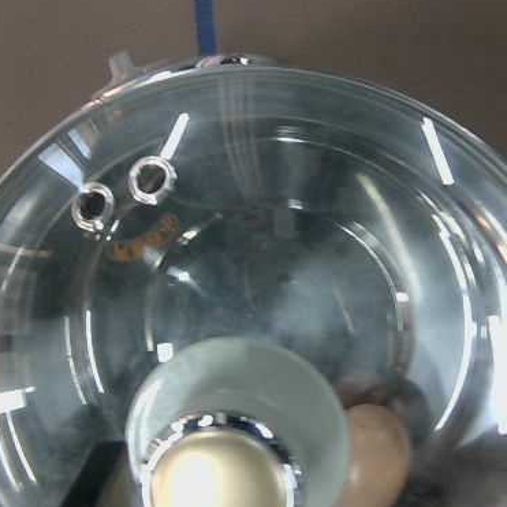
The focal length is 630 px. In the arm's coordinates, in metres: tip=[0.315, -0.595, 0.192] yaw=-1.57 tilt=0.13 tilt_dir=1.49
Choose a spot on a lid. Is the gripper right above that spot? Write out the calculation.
Lid: pixel (432, 295)
Where the gripper would land: (320, 431)
Error right in the image ≈ 0.042 m
Error up in the image ≈ 0.017 m
Image right, in the arm's axes = (cos(yaw), sin(yaw)) = (cos(-1.57), sin(-1.57)) = (0.001, -1.000)
Image up, in the arm's axes = (-sin(yaw), cos(yaw)) = (1.000, 0.001)
Move = error right × image right + error up × image up = 0.042 × (0.001, -1.000) + 0.017 × (1.000, 0.001) = (0.017, -0.042) m
New position = tip + move = (0.315, -0.595) + (0.017, -0.042) = (0.332, -0.637) m
Distance to move = √(0.017² + (-0.042)²) = 0.045 m
Lined up (within 0.02 m)? 0.045 ≥ 0.02, so no
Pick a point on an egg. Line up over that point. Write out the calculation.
Egg: pixel (380, 465)
Where the gripper would land: (320, 431)
Error right in the image ≈ 0.020 m
Error up in the image ≈ -0.054 m
Image right, in the arm's axes = (cos(yaw), sin(yaw)) = (cos(-1.57), sin(-1.57)) = (0.001, -1.000)
Image up, in the arm's axes = (-sin(yaw), cos(yaw)) = (1.000, 0.001)
Move = error right × image right + error up × image up = 0.020 × (0.001, -1.000) + (-0.054) × (1.000, 0.001) = (-0.054, -0.020) m
New position = tip + move = (0.315, -0.595) + (-0.054, -0.020) = (0.261, -0.615) m
Distance to move = √((-0.054)² + (-0.020)²) = 0.058 m
Lined up already (within 0.02 m)? 0.058 ≥ 0.02, so no
